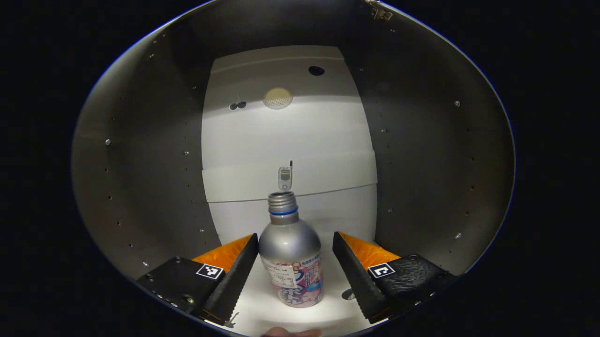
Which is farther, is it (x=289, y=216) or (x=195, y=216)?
(x=195, y=216)

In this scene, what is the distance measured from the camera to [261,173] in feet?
0.76

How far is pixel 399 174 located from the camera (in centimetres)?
17.8

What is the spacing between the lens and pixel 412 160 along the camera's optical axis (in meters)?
0.15

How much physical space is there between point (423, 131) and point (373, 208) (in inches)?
6.87

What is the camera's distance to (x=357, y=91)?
24.5cm

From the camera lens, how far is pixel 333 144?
0.773 feet

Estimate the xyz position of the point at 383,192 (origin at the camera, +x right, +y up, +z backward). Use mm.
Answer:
(143, -42, -221)

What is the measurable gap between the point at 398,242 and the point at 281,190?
8.40 inches

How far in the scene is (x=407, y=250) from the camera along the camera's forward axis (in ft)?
0.47

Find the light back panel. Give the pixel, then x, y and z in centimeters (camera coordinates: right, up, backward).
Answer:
(286, 135), at (-1.9, 6.3, -23.5)

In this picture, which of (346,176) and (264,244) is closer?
(264,244)

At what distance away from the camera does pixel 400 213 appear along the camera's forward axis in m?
0.18

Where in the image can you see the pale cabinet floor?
(262, 313)

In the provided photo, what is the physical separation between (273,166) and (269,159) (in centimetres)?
1.4

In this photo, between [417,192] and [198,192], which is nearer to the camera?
[417,192]

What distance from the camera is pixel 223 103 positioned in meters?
0.24

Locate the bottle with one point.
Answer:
(291, 255)

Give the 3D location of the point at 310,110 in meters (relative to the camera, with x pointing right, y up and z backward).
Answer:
(0.020, 0.117, -0.239)

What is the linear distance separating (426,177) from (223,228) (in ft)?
1.03
